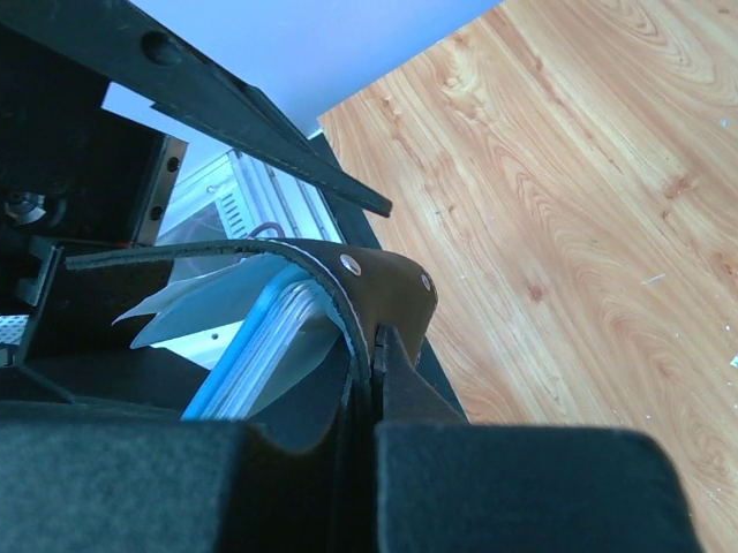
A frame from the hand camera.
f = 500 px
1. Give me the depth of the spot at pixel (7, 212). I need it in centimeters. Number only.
15
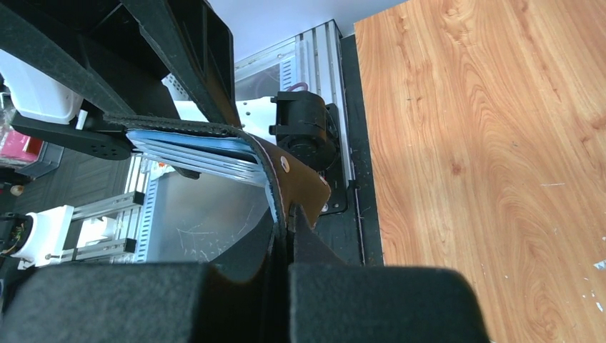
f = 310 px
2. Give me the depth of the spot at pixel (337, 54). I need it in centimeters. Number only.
60
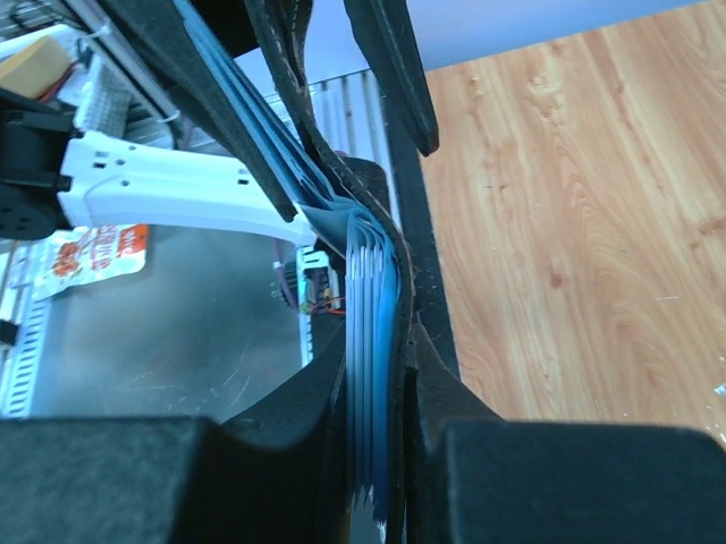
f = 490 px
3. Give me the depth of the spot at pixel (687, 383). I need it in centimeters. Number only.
41
